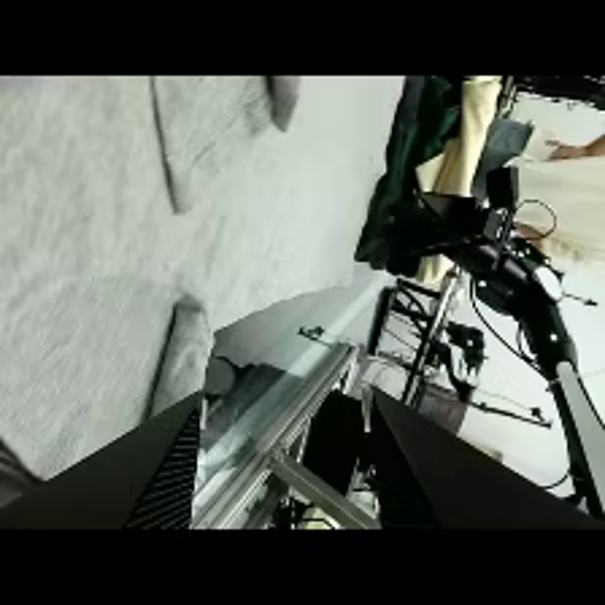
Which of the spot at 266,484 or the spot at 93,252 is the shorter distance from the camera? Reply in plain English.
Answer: Between the spot at 93,252 and the spot at 266,484, the nearer to the camera turns out to be the spot at 93,252.
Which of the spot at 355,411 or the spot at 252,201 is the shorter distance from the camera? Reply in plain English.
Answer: Between the spot at 252,201 and the spot at 355,411, the nearer to the camera turns out to be the spot at 252,201.
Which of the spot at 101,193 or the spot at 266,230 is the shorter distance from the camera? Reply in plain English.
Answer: Between the spot at 266,230 and the spot at 101,193, the nearer to the camera turns out to be the spot at 101,193.
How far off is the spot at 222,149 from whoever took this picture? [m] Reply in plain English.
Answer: The z-distance from the camera to the spot at 222,149 is 0.369 meters.
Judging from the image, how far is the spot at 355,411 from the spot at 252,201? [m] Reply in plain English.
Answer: The actual distance between the spot at 355,411 and the spot at 252,201 is close to 0.474 meters.
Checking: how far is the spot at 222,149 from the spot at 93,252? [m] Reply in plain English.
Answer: The direct distance between the spot at 222,149 and the spot at 93,252 works out to 0.118 meters.
